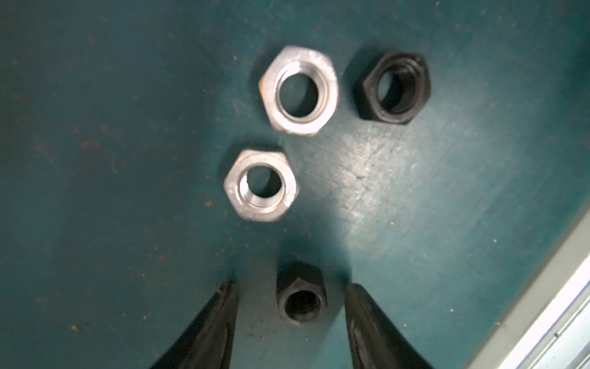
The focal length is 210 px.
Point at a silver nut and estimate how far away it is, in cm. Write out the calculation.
Position in the image: (296, 60)
Endpoints: (267, 69), (333, 114)
Span in the image = √((333 - 267)² + (114 - 69)²) = 80 px
Physical span ≈ 2.4 cm
Distance = focal length · physical span / span in the image = 210 · 2.4 / 80 = 6.3 cm
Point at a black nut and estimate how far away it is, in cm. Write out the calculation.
Position in the image: (302, 301)
Endpoints: (277, 297), (325, 290)
Span in the image = √((325 - 277)² + (297 - 290)²) = 49 px
Physical span ≈ 2.0 cm
Distance = focal length · physical span / span in the image = 210 · 2.0 / 49 = 8.6 cm
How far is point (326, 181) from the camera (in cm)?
8.2
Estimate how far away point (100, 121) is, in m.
0.072
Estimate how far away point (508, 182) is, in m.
0.087
